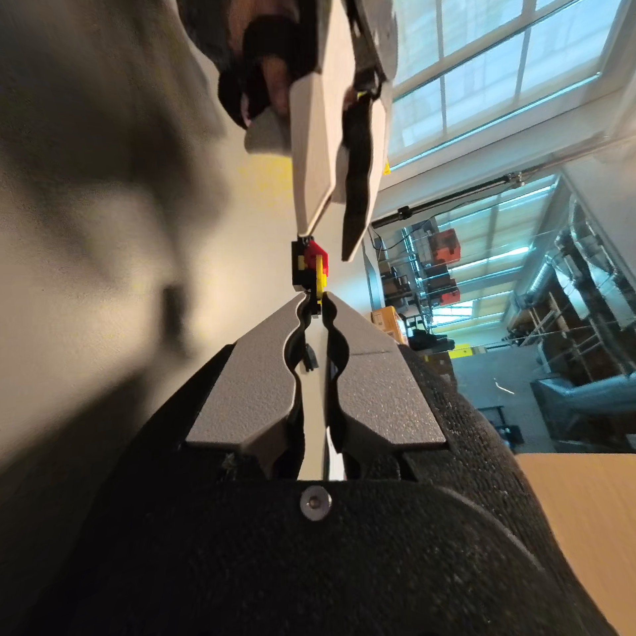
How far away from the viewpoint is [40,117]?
0.098 metres

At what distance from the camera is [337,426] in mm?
77

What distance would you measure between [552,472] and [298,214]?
519 millimetres

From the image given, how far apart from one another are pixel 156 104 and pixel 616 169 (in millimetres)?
3964

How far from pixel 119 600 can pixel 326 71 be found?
167 mm

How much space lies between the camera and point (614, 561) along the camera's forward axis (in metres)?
0.332

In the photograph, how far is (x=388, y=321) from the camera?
52.6cm

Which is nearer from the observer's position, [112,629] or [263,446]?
[112,629]

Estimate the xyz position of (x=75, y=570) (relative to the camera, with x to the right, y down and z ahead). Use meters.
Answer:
(-0.041, 0.043, 0.045)

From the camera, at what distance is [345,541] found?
0.045 m

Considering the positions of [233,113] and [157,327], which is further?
[233,113]

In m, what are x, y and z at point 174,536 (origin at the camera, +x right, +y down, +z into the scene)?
(-0.025, 0.038, 0.046)

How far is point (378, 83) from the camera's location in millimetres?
166

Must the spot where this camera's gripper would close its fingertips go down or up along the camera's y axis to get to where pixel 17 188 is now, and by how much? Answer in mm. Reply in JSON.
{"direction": "up", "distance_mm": 29}

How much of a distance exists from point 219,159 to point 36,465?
0.645ft

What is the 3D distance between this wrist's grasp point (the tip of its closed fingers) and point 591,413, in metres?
5.926

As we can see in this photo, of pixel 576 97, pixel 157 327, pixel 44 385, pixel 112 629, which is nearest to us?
pixel 112 629

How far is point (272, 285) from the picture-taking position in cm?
22.0

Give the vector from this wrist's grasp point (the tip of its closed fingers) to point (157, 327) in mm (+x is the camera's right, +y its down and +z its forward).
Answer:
(-72, 18, -33)

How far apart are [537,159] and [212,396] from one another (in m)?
4.098

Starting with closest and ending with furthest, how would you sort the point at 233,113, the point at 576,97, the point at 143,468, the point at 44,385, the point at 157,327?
the point at 143,468
the point at 44,385
the point at 157,327
the point at 233,113
the point at 576,97

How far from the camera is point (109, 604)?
3.9 centimetres

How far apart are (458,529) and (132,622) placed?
0.052 metres

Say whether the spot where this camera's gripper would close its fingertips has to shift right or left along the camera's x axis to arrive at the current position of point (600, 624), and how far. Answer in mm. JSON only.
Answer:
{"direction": "right", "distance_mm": 43}

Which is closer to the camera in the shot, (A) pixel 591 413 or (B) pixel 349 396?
(B) pixel 349 396

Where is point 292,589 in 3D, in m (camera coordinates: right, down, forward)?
(-0.004, 0.041, 0.040)

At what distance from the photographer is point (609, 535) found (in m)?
0.345
